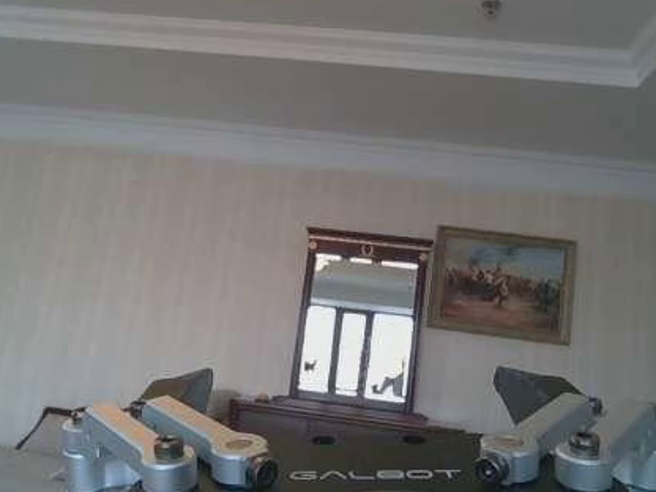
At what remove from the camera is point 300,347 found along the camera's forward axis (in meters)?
3.486

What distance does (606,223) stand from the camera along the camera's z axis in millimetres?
3499

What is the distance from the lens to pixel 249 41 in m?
2.836

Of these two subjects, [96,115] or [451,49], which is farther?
[96,115]

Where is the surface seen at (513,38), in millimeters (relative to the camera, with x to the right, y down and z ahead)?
(808, -906, 2705)

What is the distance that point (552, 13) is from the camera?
2.496m

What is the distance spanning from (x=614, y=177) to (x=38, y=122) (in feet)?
11.421

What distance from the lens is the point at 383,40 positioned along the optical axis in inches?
110.36

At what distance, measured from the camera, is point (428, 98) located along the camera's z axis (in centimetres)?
306.8

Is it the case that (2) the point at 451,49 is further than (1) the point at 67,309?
No

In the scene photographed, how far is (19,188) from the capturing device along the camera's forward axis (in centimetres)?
380.2

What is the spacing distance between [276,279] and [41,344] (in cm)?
143.3

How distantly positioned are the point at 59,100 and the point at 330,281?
1.935 meters

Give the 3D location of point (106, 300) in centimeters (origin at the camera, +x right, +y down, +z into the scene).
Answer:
(-130.6, 32.0, 365.3)

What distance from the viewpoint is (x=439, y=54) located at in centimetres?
278.3

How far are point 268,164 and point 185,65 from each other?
86.8 centimetres

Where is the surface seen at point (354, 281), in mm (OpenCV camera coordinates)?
(147, 201, 3558)

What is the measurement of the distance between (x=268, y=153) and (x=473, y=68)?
1.406 m

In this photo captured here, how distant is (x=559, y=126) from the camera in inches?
126.43

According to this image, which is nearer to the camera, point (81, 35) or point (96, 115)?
point (81, 35)

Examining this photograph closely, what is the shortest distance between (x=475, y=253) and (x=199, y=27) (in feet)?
6.230
